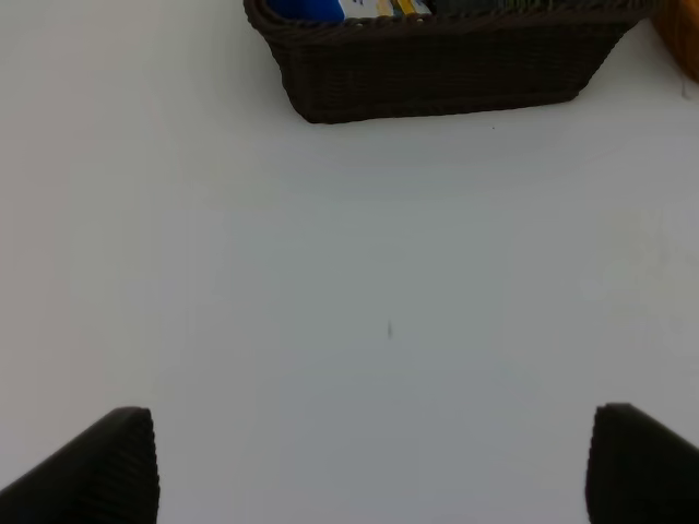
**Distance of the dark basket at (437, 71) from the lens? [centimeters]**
48.2 centimeters.

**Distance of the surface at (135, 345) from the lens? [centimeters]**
40.1 centimeters.

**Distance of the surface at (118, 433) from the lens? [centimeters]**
10.7 centimeters.

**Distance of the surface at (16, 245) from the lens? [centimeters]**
43.9 centimeters.

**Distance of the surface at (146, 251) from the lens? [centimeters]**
44.1 centimeters.

